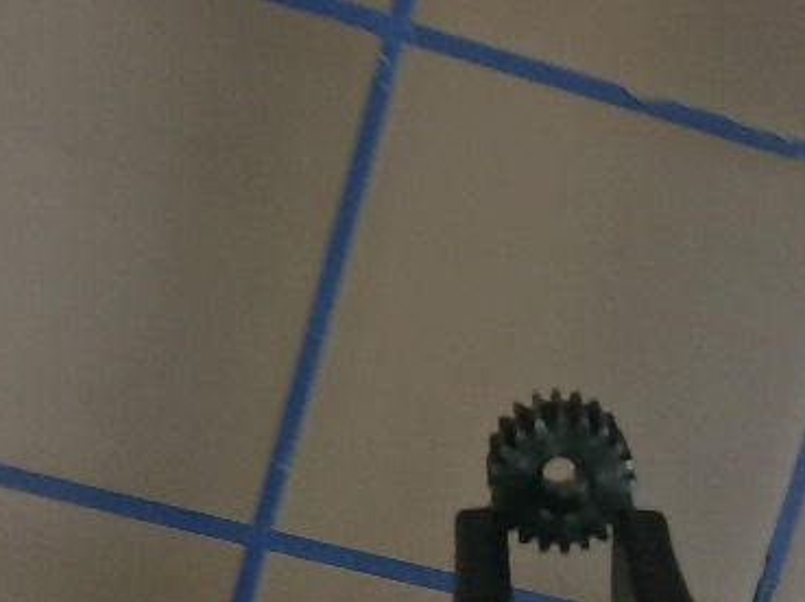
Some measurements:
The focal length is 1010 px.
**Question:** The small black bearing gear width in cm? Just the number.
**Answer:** 2.1

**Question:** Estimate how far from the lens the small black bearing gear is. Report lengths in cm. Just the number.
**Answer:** 15.4

